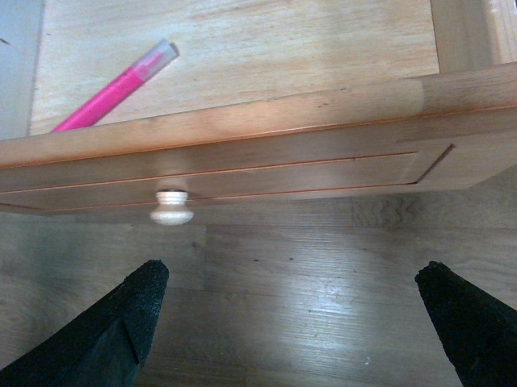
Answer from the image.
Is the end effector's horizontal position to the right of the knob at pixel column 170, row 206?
Yes
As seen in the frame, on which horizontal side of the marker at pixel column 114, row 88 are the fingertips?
right
